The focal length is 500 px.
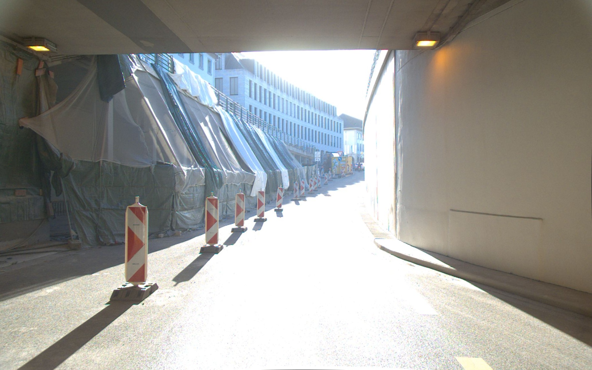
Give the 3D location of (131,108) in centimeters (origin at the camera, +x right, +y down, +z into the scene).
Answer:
(-507, -211, 1494)

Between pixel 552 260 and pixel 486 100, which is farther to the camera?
pixel 486 100

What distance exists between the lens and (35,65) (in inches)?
464

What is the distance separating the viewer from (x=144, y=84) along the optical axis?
53.7ft

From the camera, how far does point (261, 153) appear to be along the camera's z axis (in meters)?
34.1

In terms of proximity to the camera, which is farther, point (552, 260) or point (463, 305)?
point (552, 260)

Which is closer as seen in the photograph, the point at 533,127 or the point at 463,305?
the point at 463,305

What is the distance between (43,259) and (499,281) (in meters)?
8.55

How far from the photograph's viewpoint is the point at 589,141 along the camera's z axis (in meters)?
6.88

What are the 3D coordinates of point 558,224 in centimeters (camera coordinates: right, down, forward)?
(382, 60, 740)

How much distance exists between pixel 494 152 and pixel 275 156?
1258 inches

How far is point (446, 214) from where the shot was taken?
33.5 feet

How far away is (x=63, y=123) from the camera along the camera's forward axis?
12272mm

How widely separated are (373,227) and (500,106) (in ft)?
29.0

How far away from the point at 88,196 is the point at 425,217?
8110mm

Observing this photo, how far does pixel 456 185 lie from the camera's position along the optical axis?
991 centimetres

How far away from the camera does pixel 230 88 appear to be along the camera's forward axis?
7484 centimetres

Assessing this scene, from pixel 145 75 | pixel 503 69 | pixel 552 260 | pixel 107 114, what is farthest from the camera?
pixel 145 75

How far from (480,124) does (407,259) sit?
3.08m

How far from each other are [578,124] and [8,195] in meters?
10.9

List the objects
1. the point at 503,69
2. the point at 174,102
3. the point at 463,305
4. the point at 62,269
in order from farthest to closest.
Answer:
the point at 174,102, the point at 62,269, the point at 503,69, the point at 463,305

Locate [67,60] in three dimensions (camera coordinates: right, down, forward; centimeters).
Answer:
(-615, -306, 1313)

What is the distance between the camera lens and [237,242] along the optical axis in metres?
13.3
